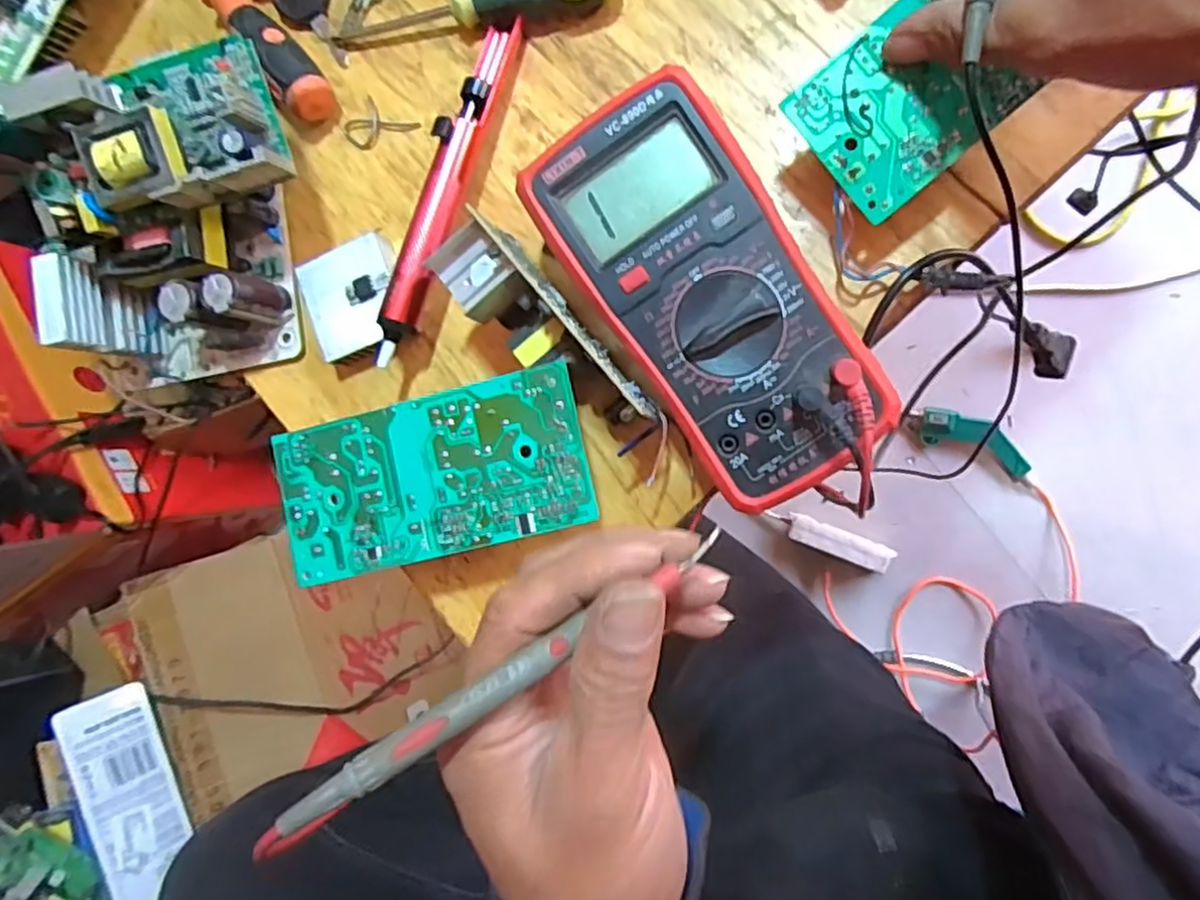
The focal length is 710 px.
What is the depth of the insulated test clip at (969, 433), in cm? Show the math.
Endpoints: (908, 416), (1030, 465)
Physical size ≈ 15.4 cm
Size in the image = √((1030 − 908)² + (465 − 416)²) = 131 px
Distance from the camera = focal length × physical size ÷ size in the image = 710 × 15.4 ÷ 131 = 83.5 cm
